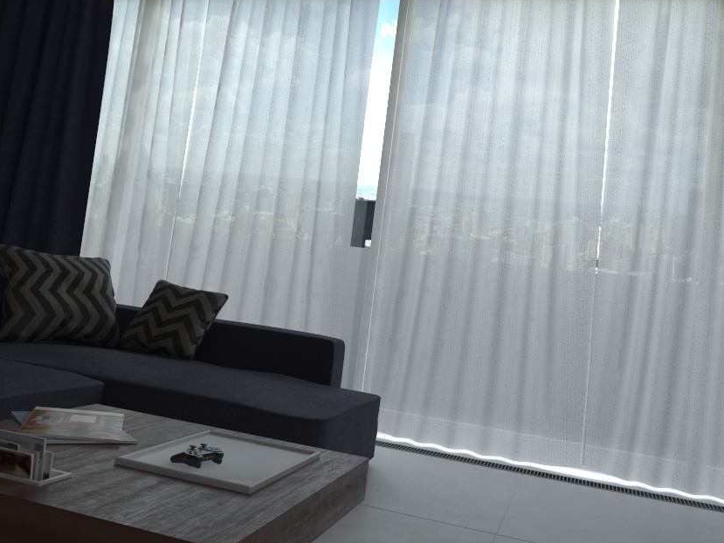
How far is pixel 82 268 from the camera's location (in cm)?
377

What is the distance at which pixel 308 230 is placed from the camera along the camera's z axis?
4370 millimetres

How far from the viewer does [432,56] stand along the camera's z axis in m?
4.09

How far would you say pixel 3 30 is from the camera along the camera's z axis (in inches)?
193

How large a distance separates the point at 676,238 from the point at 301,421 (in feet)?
7.01

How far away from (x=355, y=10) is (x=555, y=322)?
206cm

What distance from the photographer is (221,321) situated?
3.78 metres

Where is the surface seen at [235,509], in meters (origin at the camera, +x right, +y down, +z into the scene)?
(-0.22, 0.42, 1.41)

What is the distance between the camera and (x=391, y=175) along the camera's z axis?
4.16 m

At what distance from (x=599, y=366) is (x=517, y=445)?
56 cm

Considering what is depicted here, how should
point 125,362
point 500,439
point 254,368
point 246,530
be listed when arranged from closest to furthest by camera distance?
point 246,530 < point 125,362 < point 254,368 < point 500,439

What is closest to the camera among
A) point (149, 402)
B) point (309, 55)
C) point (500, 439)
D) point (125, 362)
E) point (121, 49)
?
point (149, 402)

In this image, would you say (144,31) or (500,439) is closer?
(500,439)

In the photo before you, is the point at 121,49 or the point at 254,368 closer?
the point at 254,368

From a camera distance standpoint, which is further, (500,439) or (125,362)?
(500,439)

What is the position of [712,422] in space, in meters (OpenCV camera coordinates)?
(1.61, 0.69, 3.70)

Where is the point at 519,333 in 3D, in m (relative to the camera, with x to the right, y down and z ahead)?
(0.79, 0.31, 3.95)

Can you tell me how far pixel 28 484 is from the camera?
54.7 inches

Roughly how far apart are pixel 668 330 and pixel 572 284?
1.58ft

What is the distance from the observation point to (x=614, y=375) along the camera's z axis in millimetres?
3787

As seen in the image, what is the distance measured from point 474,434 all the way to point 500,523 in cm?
117

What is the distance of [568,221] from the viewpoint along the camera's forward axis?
393 cm

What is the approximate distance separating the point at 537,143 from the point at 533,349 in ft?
3.43
